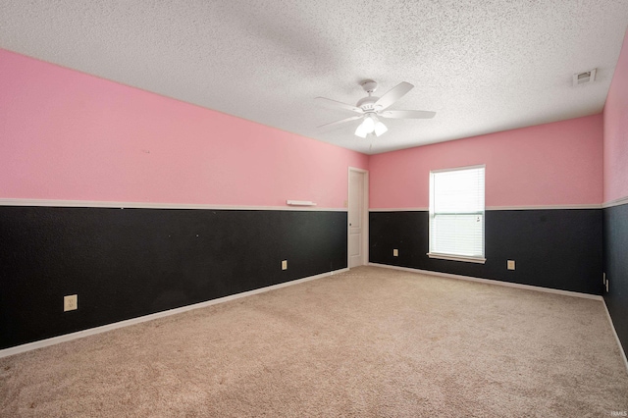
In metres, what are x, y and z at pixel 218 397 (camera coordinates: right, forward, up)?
(-0.57, 1.62, -1.12)

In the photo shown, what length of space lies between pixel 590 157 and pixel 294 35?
4061 mm

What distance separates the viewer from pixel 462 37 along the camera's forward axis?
6.52 ft

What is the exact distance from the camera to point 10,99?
2.17 metres

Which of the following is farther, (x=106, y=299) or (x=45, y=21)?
(x=106, y=299)

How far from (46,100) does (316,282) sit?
375cm

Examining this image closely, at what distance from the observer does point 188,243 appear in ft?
10.4

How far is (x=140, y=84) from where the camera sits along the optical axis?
2.75 metres

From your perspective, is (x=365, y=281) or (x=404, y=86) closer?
(x=404, y=86)

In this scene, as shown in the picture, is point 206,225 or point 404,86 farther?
point 206,225

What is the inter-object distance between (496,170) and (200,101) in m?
4.35

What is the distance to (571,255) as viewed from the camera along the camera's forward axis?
3658 millimetres

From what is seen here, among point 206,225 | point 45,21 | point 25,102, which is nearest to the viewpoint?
point 45,21

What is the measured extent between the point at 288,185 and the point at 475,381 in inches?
128

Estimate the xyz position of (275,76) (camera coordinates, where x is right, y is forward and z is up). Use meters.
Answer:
(-0.37, 2.59, 1.26)

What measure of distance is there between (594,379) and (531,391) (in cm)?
52

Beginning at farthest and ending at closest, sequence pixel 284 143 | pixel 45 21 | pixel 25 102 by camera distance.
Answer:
pixel 284 143, pixel 25 102, pixel 45 21

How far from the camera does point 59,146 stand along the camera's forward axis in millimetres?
2387

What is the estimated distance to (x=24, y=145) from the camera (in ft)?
7.32

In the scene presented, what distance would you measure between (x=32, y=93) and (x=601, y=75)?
16.3 feet

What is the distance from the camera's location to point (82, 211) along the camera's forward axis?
2.49 m

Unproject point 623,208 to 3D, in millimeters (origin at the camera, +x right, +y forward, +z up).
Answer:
(2418, 2137, 4)

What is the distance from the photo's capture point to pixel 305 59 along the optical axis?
7.50 ft
